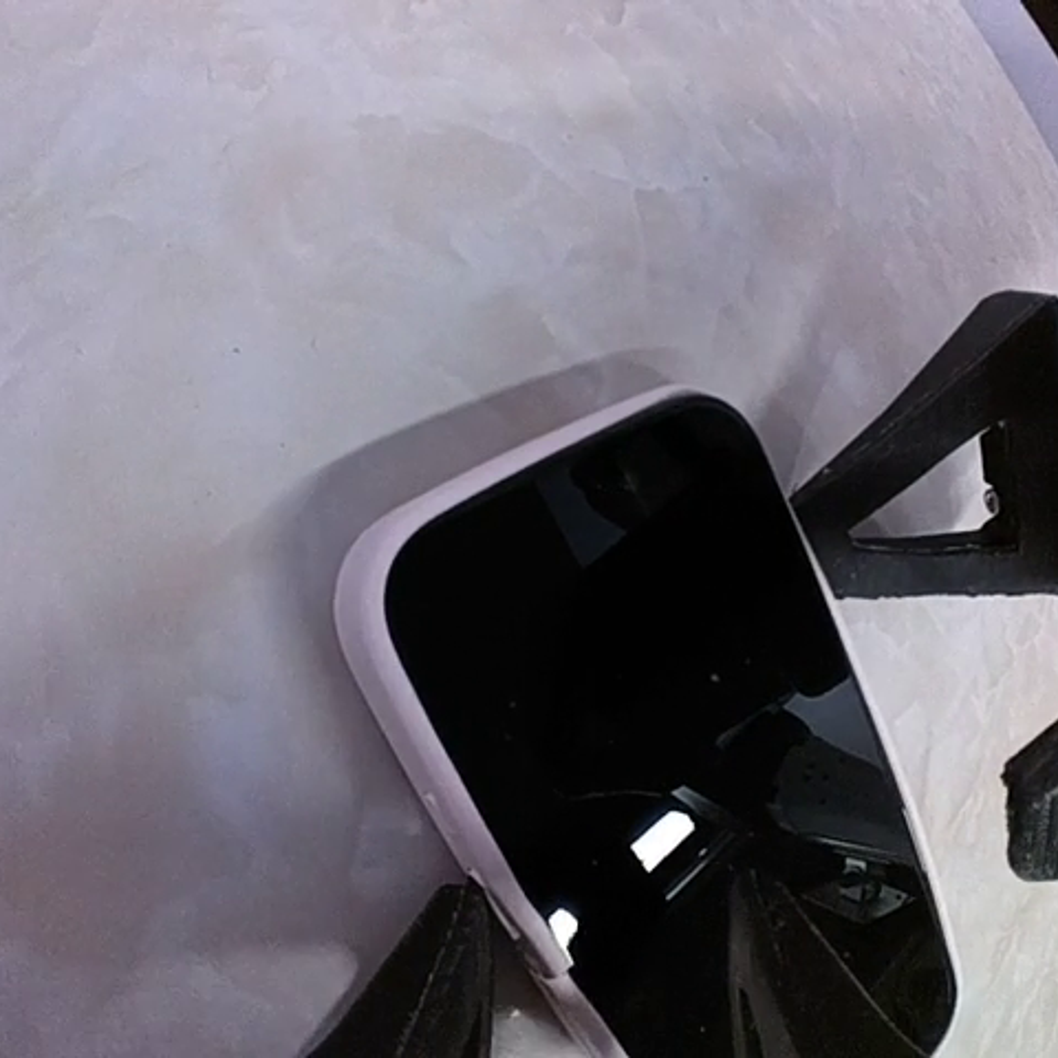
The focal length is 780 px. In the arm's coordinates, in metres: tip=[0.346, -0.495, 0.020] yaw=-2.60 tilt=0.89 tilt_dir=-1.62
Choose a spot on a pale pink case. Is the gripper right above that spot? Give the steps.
Pale pink case: pixel (380, 662)
Spot straight below the gripper: (596, 911)
Offset right in the image ≈ -0.030 m
Offset up in the image ≈ 0.034 m
Image right, in the arm's axes = (cos(yaw), sin(yaw)) = (cos(-2.60), sin(-2.60)) = (-0.857, -0.516)
Image up, in the arm's axes = (-sin(yaw), cos(yaw)) = (0.516, -0.857)
Move = offset right × image right + offset up × image up = -0.030 × (-0.857, -0.516) + 0.034 × (0.516, -0.857) = (0.043, -0.014) m
New position = tip + move = (0.346, -0.495) + (0.043, -0.014) = (0.389, -0.509) m
Distance to move = √(0.043² + (-0.014)²) = 0.045 m
Lined up (within 0.02 m)? 0.045 ≥ 0.02, so no
